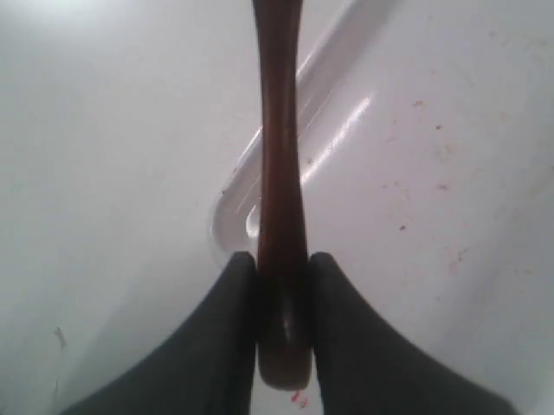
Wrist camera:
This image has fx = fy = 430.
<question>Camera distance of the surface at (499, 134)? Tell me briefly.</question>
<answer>Its depth is about 21.4 centimetres.</answer>
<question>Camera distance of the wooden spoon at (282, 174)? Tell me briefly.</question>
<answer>Its depth is about 10.9 centimetres.</answer>
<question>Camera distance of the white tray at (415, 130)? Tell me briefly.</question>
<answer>Its depth is about 22.8 centimetres.</answer>
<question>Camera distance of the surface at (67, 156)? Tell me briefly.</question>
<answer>Its depth is about 31.5 centimetres.</answer>
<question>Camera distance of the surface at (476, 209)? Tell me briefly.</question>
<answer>Its depth is about 21.0 centimetres.</answer>
